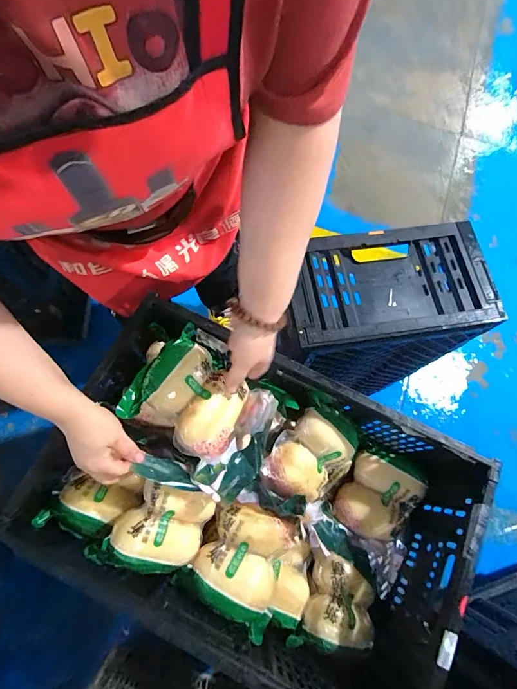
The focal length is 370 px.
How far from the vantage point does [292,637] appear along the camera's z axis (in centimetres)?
54.4

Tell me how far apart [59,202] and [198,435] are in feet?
1.157

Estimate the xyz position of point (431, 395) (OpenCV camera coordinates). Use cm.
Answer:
(59.0, 17.9, 124.7)

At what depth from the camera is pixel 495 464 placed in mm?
522

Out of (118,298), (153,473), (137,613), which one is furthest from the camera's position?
(137,613)

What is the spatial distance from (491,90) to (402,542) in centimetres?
199.5

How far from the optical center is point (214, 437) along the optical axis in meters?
0.525

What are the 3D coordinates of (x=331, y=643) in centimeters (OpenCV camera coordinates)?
(11.1, 45.4, 53.4)

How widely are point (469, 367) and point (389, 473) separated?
806 mm

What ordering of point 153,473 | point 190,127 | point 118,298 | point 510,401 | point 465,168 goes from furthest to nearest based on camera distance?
point 465,168, point 510,401, point 118,298, point 153,473, point 190,127

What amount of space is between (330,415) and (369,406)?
0.073m

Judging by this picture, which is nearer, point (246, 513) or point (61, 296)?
point (246, 513)

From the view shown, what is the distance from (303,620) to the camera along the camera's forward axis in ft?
1.869

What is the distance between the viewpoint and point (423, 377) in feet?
4.146

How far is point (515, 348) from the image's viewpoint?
1304mm

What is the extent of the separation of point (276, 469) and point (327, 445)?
90mm

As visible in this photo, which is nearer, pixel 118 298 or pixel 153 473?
pixel 153 473

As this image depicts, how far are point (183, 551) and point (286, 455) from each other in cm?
20.8

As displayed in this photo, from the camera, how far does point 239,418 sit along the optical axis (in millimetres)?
566

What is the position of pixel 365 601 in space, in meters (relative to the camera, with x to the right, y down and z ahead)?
(0.177, 0.427, 0.588)

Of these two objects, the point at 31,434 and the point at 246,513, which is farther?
the point at 31,434

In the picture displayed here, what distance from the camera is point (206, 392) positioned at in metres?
0.544

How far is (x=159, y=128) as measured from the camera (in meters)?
0.243
